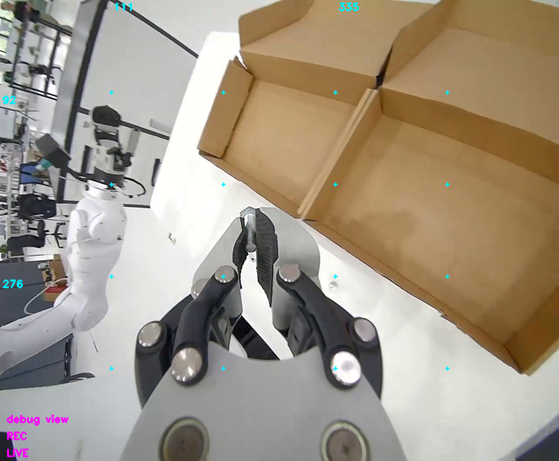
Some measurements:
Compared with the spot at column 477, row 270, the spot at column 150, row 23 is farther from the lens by 42.8 cm.
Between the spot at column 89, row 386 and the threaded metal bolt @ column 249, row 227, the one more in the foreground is the threaded metal bolt @ column 249, row 227.
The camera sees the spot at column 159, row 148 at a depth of 91.1 cm.
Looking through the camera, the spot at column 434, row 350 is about 28.5 cm away.
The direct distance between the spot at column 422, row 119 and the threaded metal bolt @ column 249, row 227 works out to 31.1 cm.
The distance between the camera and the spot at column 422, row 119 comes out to 27.9 cm.
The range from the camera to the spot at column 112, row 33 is 62.6 cm.
